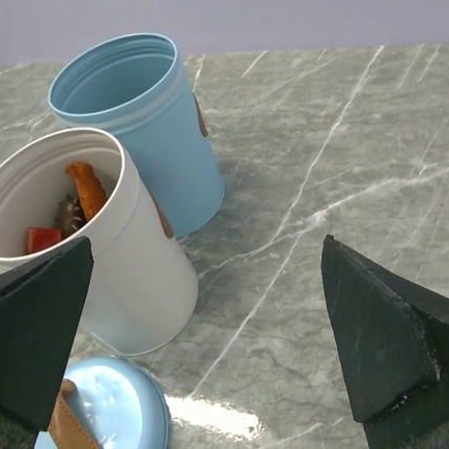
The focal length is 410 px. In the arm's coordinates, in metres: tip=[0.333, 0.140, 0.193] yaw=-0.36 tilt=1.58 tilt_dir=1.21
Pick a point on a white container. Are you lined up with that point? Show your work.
White container: pixel (140, 304)
Going straight down, the gripper lands at: (278, 391)
Error right in the picture ≈ -0.083 m
Error up in the picture ≈ 0.045 m
Picture right, in the arm's axes = (cos(yaw), sin(yaw)) = (cos(-0.36), sin(-0.36)) = (0.936, -0.352)
Picture up, in the arm's axes = (-sin(yaw), cos(yaw)) = (0.352, 0.936)
Move = error right × picture right + error up × picture up = -0.083 × (0.936, -0.352) + 0.045 × (0.352, 0.936) = (-0.062, 0.071) m
New position = tip + move = (0.333, 0.140) + (-0.062, 0.071) = (0.271, 0.211) m
Length of the move = √((-0.062)² + 0.071²) = 0.094 m
Lined up (within 0.02 m)? 0.094 ≥ 0.02, so no
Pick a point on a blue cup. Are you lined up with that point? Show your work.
Blue cup: pixel (125, 88)
Going straight down, the gripper lands at: (278, 391)
Error right in the picture ≈ -0.102 m
Error up in the picture ≈ 0.236 m
Picture right, in the arm's axes = (cos(yaw), sin(yaw)) = (cos(-0.36), sin(-0.36)) = (0.936, -0.352)
Picture up, in the arm's axes = (-sin(yaw), cos(yaw)) = (0.352, 0.936)
Move = error right × picture right + error up × picture up = -0.102 × (0.936, -0.352) + 0.236 × (0.352, 0.936) = (-0.012, 0.257) m
New position = tip + move = (0.333, 0.140) + (-0.012, 0.257) = (0.321, 0.397) m
Length of the move = √((-0.012)² + 0.257²) = 0.257 m
Lined up (within 0.02 m)? 0.257 ≥ 0.02, so no
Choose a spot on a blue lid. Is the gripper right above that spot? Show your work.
Blue lid: pixel (119, 402)
Going straight down, the gripper lands at: (278, 391)
Error right in the picture ≈ -0.107 m
Error up in the picture ≈ -0.008 m
Picture right, in the arm's axes = (cos(yaw), sin(yaw)) = (cos(-0.36), sin(-0.36)) = (0.936, -0.352)
Picture up, in the arm's axes = (-sin(yaw), cos(yaw)) = (0.352, 0.936)
Move = error right × picture right + error up × picture up = -0.107 × (0.936, -0.352) + (-0.008) × (0.352, 0.936) = (-0.103, 0.030) m
New position = tip + move = (0.333, 0.140) + (-0.103, 0.030) = (0.230, 0.170) m
Length of the move = √((-0.103)² + 0.030²) = 0.107 m
Lined up (within 0.02 m)? 0.107 ≥ 0.02, so no
